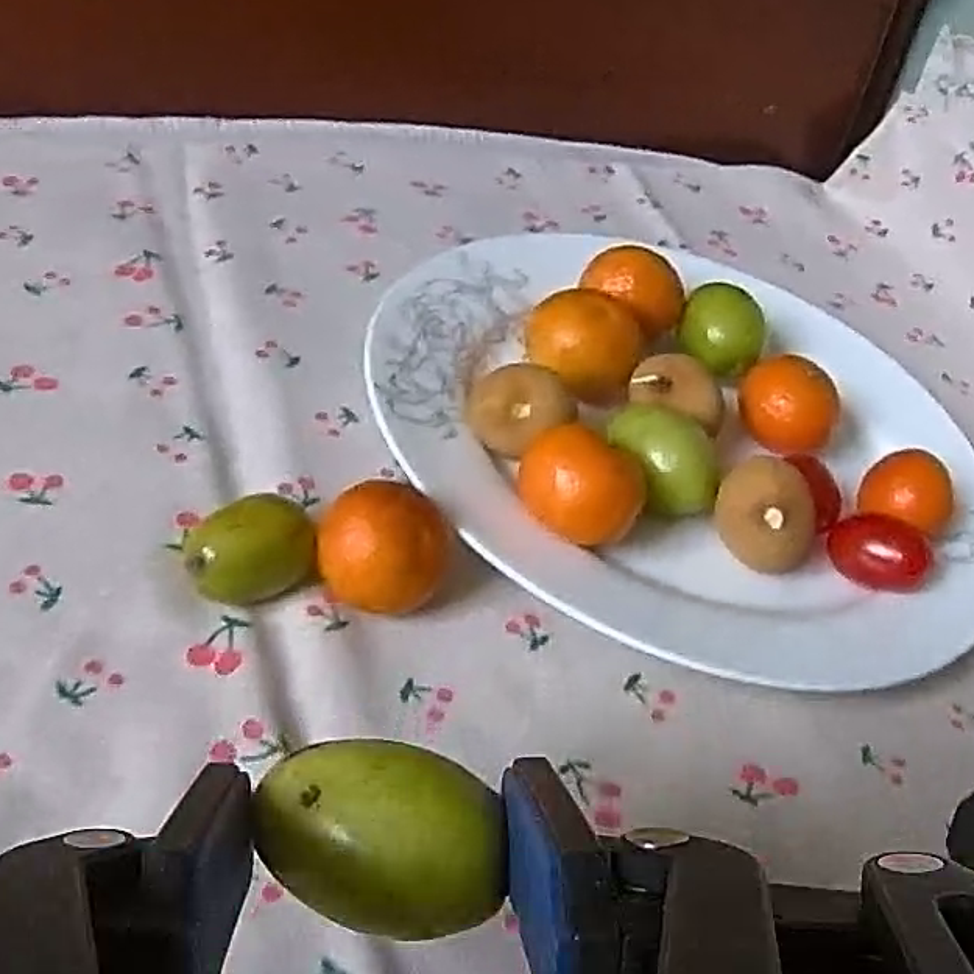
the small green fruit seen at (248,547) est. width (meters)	0.03
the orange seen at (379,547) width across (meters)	0.03
